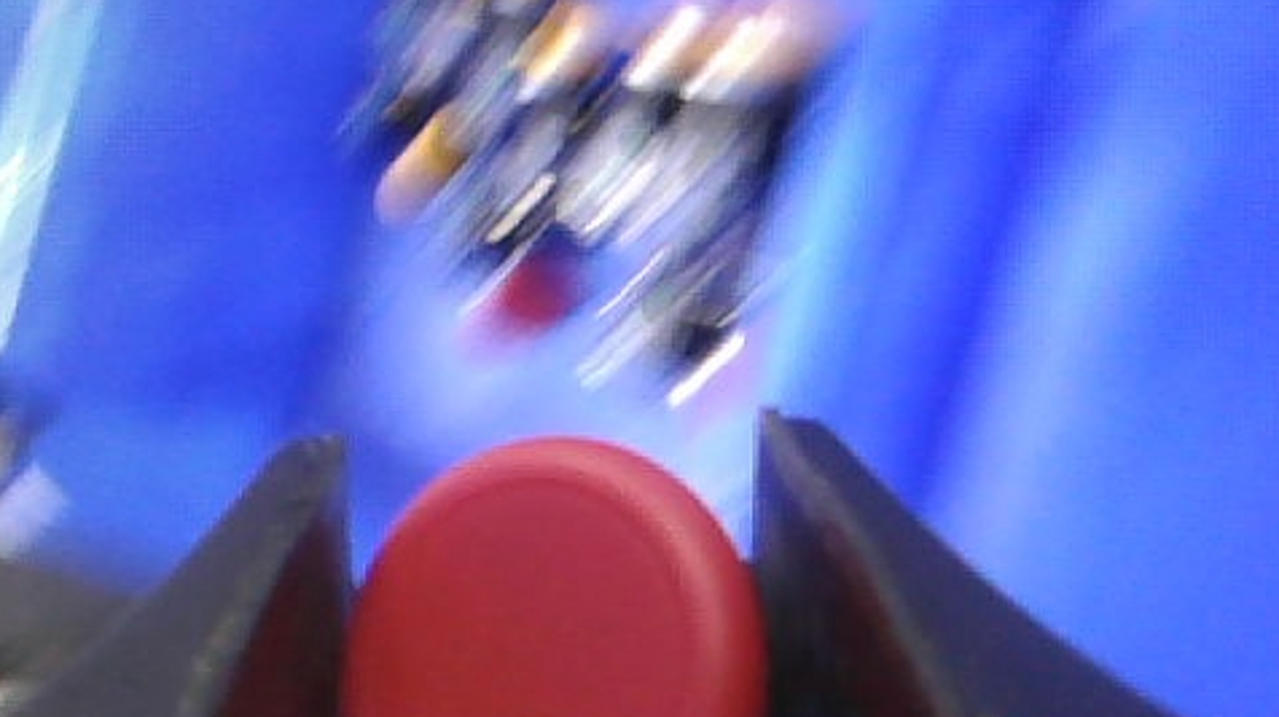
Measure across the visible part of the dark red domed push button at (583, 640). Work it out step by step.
Physical size ~ 3.3 cm
Opposite edges: (350, 640), (764, 640)
Size in pixels = 764 - 350 = 414 px
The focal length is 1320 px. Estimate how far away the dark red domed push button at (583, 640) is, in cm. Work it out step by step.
Distance from the camera = focal length * physical size / size in pixels = 1320 * 3.3 / 414 = 10.5 cm
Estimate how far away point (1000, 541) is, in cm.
19.1
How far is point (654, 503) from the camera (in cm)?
11.1
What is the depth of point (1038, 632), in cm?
8.0
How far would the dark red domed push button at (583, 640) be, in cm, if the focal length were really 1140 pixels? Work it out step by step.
Distance from the camera = focal length * physical size / size in pixels = 1140 * 3.3 / 414 = 9.1 cm
